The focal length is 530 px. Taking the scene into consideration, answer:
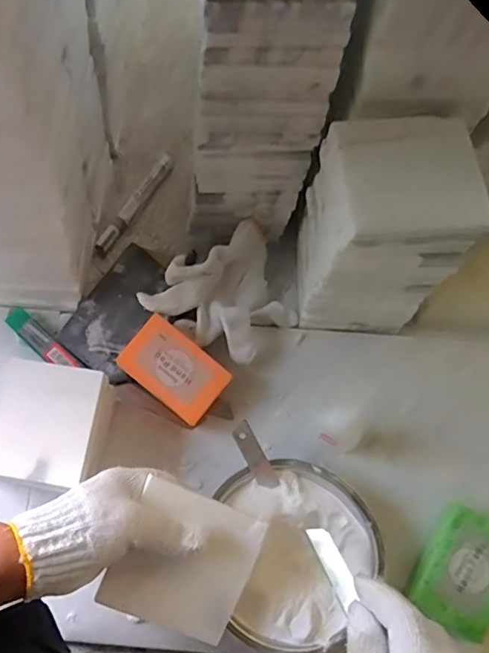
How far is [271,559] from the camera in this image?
0.423 m

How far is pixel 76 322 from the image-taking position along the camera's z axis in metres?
0.531

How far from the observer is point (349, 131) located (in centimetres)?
43.7

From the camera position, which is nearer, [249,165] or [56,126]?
[56,126]

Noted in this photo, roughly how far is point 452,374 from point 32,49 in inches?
17.76

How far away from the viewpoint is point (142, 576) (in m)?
0.366

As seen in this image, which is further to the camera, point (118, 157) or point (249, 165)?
point (118, 157)

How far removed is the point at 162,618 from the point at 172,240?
40.0 centimetres

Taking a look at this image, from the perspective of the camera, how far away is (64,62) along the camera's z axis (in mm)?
424

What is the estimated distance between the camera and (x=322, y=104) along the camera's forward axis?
0.446 m

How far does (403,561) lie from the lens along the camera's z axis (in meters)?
0.466

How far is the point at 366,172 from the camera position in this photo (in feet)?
1.386

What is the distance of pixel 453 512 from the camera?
18.55 inches

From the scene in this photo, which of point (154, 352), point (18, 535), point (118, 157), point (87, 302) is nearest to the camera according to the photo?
point (18, 535)

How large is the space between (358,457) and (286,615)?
0.542ft

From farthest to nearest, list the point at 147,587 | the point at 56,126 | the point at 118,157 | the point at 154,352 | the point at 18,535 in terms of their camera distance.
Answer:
the point at 118,157 > the point at 154,352 > the point at 56,126 > the point at 147,587 > the point at 18,535

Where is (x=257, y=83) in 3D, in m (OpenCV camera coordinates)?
(0.007, -0.178, 0.426)

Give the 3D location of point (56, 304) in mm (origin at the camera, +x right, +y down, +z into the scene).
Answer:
(-197, -21, 541)

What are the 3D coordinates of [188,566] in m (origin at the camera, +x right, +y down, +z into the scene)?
(-0.042, 0.177, 0.373)

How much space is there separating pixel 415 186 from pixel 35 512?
35.5 centimetres

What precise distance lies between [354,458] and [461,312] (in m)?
0.190

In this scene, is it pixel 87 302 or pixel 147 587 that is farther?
pixel 87 302

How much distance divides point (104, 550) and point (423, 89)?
0.398 meters
